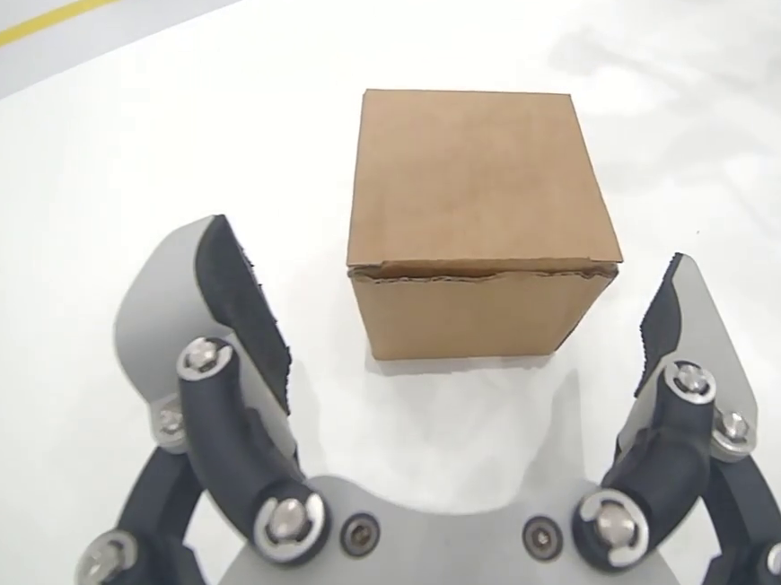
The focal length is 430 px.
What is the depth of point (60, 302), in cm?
19.8
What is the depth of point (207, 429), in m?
0.069
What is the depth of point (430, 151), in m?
0.148
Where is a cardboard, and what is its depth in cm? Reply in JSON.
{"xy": [484, 242], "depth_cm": 12.9}
